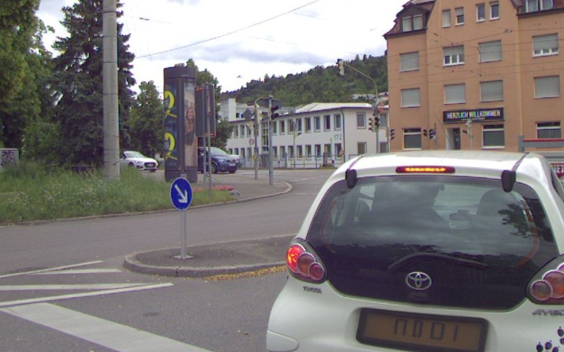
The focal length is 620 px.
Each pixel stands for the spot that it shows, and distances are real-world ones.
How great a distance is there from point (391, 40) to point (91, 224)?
49.4 meters

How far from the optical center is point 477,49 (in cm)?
5392

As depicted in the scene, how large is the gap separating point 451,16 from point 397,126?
10374 mm

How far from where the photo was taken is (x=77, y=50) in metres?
30.0

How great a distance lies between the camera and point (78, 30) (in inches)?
1191

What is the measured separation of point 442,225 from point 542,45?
5248cm

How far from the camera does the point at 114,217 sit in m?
14.0

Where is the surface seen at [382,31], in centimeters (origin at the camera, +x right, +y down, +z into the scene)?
(924, -1294, 5858)

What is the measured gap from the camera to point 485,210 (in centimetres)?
298

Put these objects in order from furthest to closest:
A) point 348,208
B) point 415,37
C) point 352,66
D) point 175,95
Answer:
point 415,37 → point 352,66 → point 175,95 → point 348,208

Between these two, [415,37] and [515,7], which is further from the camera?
[415,37]

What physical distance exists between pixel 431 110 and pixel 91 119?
34562 mm

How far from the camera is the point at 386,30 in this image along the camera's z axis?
58.2 m

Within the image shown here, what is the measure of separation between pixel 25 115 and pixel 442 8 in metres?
36.7

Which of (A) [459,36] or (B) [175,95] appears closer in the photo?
(B) [175,95]

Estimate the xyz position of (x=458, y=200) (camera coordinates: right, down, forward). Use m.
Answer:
(0.87, 0.11, 3.26)

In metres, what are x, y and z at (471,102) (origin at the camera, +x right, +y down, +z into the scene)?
(15.69, -6.01, 54.25)

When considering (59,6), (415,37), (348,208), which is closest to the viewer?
(348,208)

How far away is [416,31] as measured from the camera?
187ft

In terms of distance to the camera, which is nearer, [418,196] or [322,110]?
[418,196]

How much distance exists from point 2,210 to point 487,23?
46.9m

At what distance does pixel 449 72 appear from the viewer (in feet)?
181

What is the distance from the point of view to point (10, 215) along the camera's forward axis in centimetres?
1489
